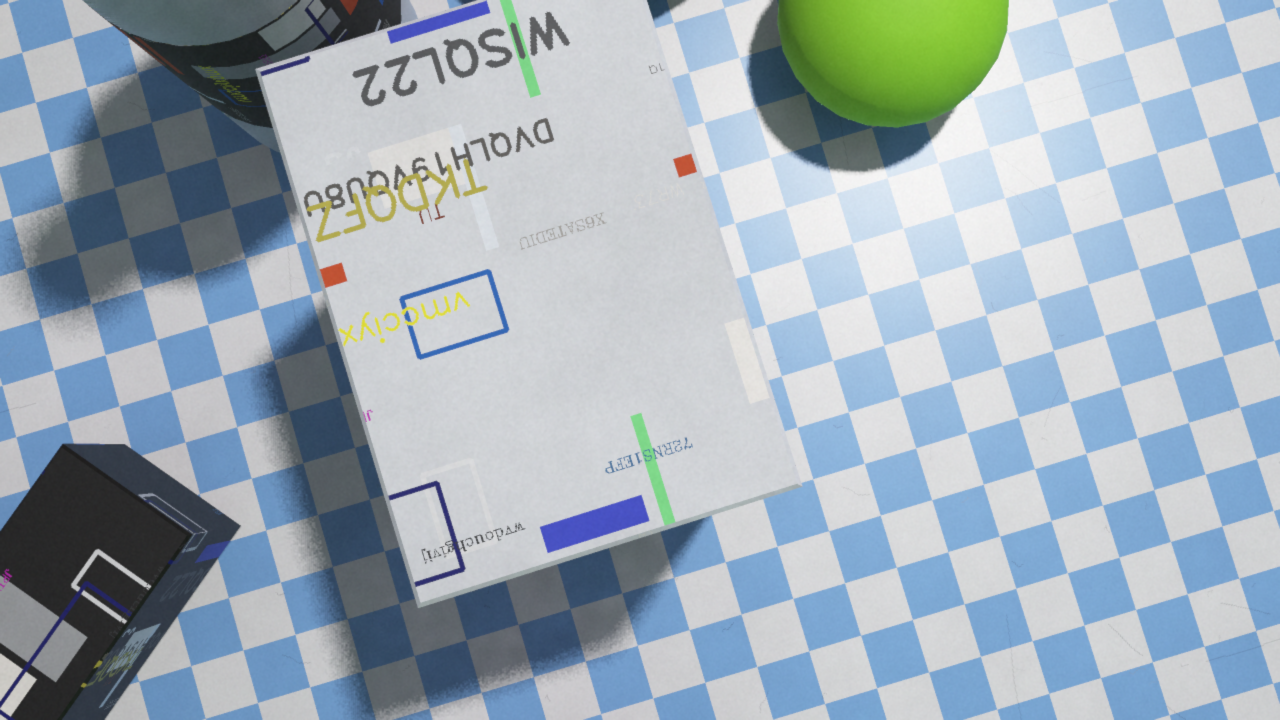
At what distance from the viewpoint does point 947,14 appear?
354 mm

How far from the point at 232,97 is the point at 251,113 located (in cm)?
1.6

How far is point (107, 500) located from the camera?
14.03 inches

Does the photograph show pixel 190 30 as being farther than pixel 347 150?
Yes

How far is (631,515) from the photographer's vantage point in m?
0.241

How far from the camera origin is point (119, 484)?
357 millimetres

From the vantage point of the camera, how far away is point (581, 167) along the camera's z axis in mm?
244

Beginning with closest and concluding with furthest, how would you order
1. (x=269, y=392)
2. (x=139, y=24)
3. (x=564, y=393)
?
(x=564, y=393)
(x=139, y=24)
(x=269, y=392)

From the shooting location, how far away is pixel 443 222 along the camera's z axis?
9.60 inches

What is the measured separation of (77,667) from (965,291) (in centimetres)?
25.4

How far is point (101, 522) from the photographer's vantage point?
35.6 centimetres

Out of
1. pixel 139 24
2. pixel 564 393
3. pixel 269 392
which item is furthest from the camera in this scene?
pixel 269 392

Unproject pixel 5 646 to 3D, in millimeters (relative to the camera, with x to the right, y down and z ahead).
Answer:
(-157, 71, 354)

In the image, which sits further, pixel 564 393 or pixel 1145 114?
pixel 1145 114

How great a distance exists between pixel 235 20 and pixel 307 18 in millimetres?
23

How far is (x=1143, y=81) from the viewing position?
407 mm

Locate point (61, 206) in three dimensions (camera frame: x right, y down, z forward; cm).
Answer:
(-16.4, -4.3, 40.6)

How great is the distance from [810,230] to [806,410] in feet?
0.167

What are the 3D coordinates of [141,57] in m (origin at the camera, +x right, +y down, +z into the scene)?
(-0.142, -0.086, 0.409)

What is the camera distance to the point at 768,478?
9.49 inches

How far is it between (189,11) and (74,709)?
185mm

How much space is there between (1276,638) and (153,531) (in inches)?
11.88
